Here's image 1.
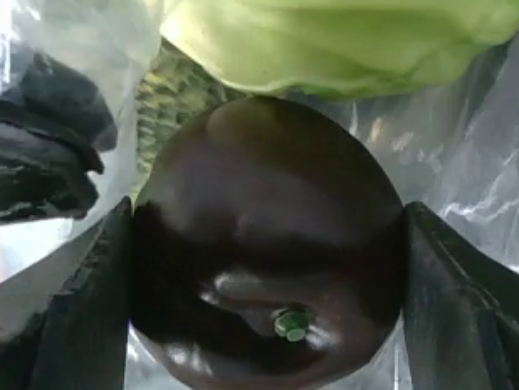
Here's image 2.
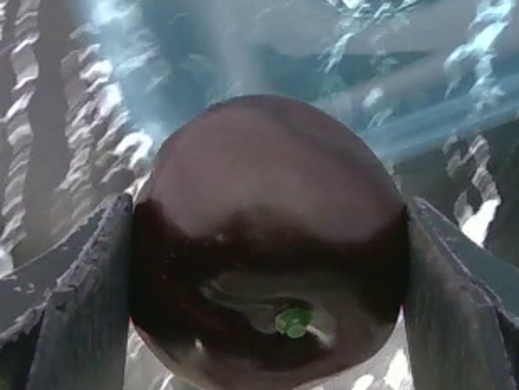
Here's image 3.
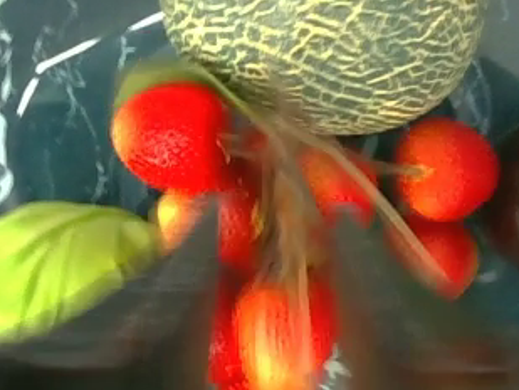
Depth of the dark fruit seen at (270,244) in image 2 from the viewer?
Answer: Around 12.3 cm.
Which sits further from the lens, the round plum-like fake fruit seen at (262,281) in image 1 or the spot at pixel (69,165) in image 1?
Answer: The round plum-like fake fruit seen at (262,281) in image 1 is further away.
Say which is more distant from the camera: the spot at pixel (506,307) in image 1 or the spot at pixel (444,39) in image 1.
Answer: The spot at pixel (444,39) in image 1, I'd say.
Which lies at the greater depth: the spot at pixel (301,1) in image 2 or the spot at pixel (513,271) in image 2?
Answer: The spot at pixel (301,1) in image 2, by depth.
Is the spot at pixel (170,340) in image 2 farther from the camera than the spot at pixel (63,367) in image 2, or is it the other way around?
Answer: Probably the spot at pixel (170,340) in image 2.
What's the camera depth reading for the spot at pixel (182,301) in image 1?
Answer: 12.6 cm or so.
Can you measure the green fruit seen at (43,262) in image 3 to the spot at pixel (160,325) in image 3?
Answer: The distance is about 18.3 cm.
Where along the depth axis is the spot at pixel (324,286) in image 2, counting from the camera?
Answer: About 12.7 cm.
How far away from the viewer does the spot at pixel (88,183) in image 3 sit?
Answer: I'd say 33.8 cm.
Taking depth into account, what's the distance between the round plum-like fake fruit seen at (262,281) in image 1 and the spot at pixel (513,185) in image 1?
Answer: Looks like 12.2 cm.
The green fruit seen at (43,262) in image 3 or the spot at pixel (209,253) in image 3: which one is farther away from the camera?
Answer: The green fruit seen at (43,262) in image 3 is the farther one.
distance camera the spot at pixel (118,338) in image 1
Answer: Looks like 11.2 cm.
